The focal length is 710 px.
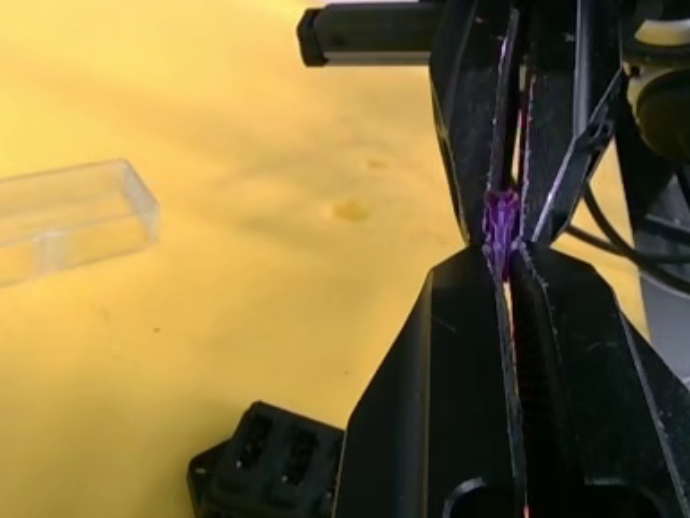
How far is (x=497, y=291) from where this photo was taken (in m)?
0.079

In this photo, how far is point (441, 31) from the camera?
0.440 feet

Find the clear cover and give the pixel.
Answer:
(18, 228)

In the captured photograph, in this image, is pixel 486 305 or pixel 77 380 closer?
pixel 486 305

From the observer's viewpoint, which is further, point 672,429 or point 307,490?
point 307,490

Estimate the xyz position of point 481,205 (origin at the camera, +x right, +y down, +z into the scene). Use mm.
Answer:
(21, -8, 105)

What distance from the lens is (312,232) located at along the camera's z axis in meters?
0.339

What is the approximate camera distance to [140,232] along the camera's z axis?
30.9cm

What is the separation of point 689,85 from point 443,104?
7.32 inches

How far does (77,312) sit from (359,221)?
13.6 cm

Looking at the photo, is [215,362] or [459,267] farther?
[215,362]

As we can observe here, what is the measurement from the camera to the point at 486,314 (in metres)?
0.075

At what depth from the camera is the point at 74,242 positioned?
0.298m

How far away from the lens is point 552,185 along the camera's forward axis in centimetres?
10.4

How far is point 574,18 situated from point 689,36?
11.0cm

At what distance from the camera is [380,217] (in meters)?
0.359

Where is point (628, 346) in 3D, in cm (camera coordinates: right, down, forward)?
(2.8, 0.9, 6.7)
